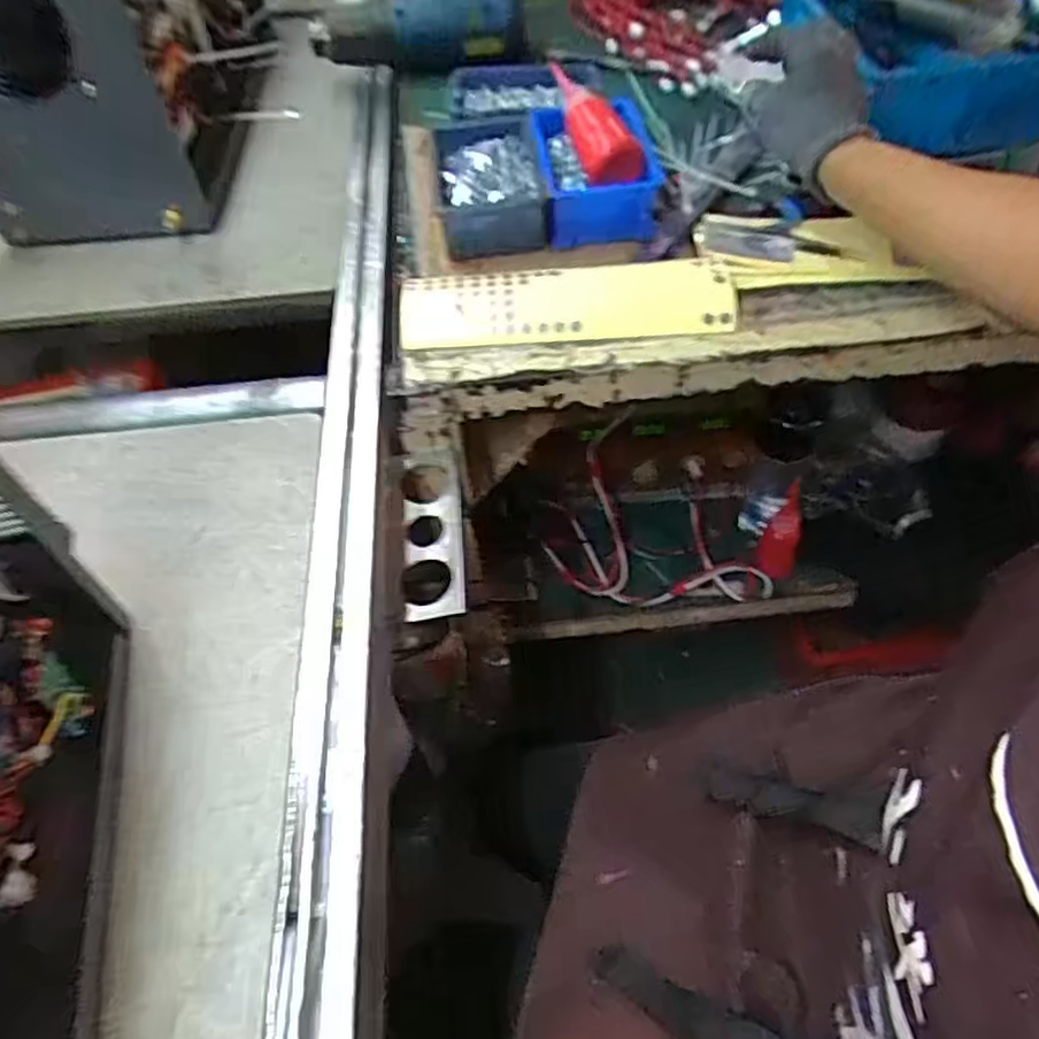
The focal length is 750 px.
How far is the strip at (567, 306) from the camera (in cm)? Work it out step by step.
Edge pixels: (399, 318), (736, 293)
Actual size ≈ 27.0 cm
Apparent size = √((736 - 399)² + (318 - 293)²) = 338 px
Depth = focal length × actual size / apparent size = 750 × 27.0 / 338 = 59.9 cm
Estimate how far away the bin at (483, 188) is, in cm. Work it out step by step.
Edge pixels: (482, 119), (499, 256)
Actual size ≈ 12.4 cm
Apparent size = √((499 - 482)² + (256 - 119)²) = 138 px
Depth = focal length × actual size / apparent size = 750 × 12.4 / 138 = 67.4 cm
